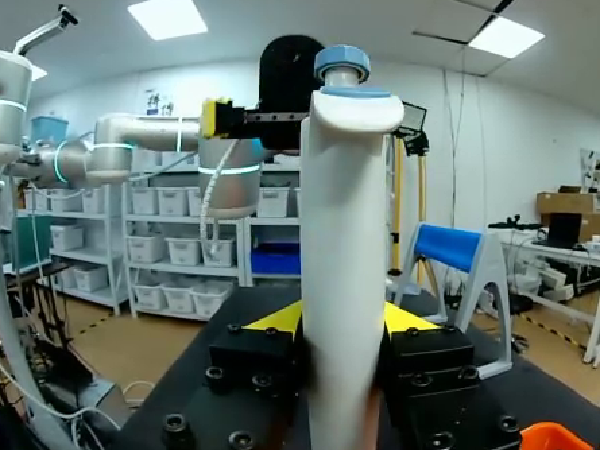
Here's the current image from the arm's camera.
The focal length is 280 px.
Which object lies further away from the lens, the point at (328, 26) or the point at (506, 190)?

The point at (506, 190)

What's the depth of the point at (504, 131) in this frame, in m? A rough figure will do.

2.6 metres

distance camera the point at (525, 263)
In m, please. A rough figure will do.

2.5 metres

